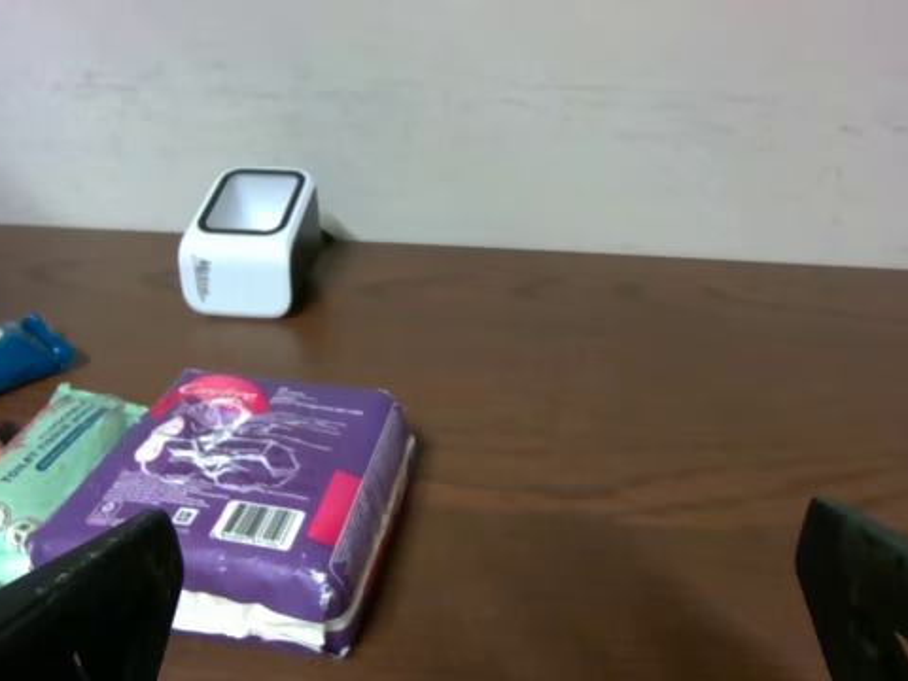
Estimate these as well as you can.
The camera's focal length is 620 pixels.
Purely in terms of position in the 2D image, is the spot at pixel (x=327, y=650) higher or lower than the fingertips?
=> lower
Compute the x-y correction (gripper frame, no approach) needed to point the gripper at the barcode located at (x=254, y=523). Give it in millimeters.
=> left: 87 mm; down: 91 mm
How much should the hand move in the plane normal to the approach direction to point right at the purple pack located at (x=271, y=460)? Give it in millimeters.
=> left: 90 mm; down: 86 mm
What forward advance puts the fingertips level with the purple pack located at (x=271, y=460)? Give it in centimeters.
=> approx. 14 cm
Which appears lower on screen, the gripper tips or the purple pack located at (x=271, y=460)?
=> the gripper tips
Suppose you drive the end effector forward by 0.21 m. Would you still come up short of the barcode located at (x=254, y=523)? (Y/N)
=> N
